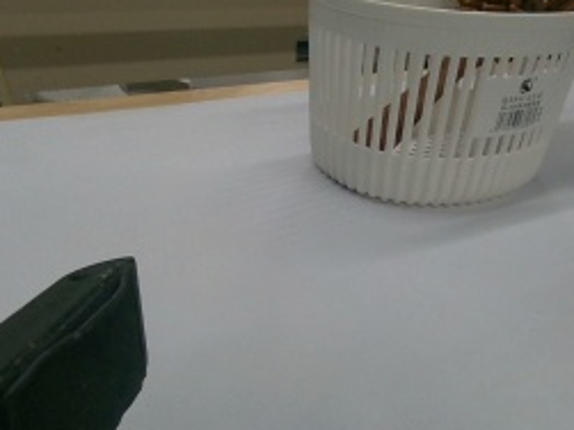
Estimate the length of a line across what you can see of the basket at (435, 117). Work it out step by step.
Real size ≈ 13.8 cm
Edge pixels: (309, 82), (565, 99)
Size in the image = √((565 - 309)² + (99 - 82)²) = 257 px
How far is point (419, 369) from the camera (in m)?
0.180
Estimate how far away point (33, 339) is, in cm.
6.2
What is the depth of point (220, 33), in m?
1.388
